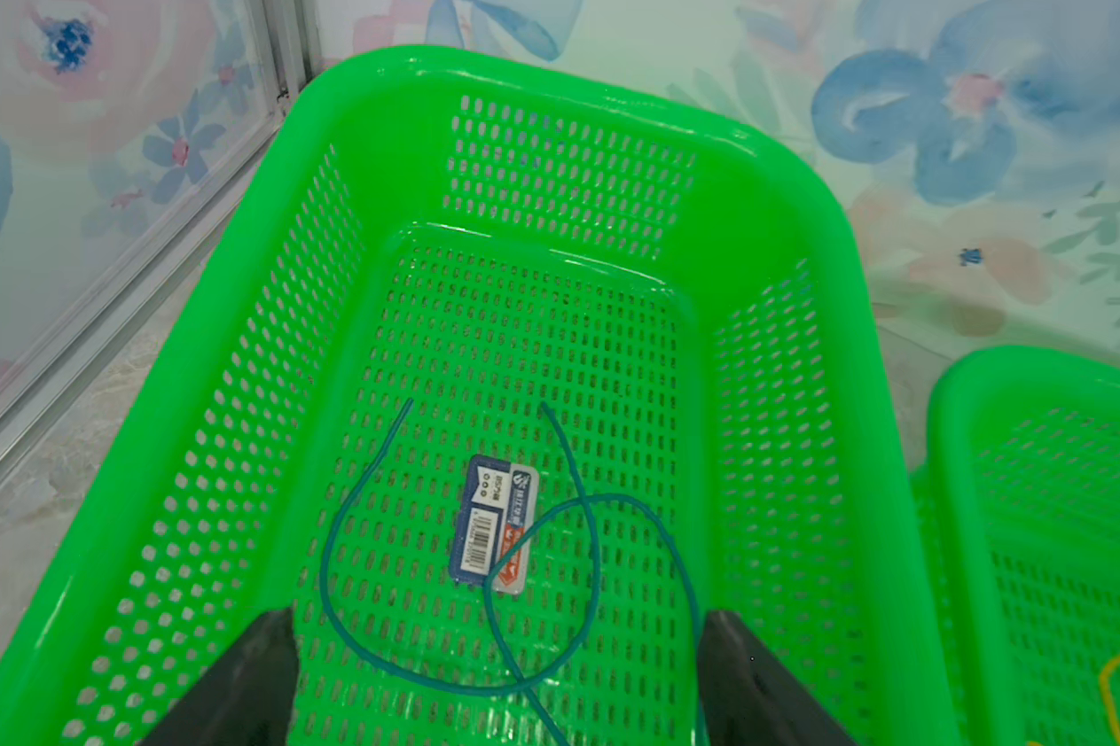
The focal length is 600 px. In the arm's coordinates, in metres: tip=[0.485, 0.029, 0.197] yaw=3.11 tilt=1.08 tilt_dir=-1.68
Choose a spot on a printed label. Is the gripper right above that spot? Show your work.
Printed label: pixel (493, 528)
Spot straight below the gripper: (437, 697)
Offset right in the image ~ 0.022 m
Offset up in the image ~ 0.063 m
Image right, in the arm's axes = (cos(yaw), sin(yaw)) = (cos(3.11), sin(3.11)) = (-1.000, 0.032)
Image up, in the arm's axes = (-sin(yaw), cos(yaw)) = (-0.032, -1.000)
Move = offset right * image right + offset up * image up = 0.022 * (-1.000, 0.032) + 0.063 * (-0.032, -1.000) = (-0.024, -0.062) m
Target = tip + move = (0.485, 0.029) + (-0.024, -0.062) = (0.461, -0.033) m
Distance to move = sqrt((-0.024)**2 + (-0.062)**2) = 0.066 m
Lined up (within 0.02 m)? 0.066 >= 0.02, so no
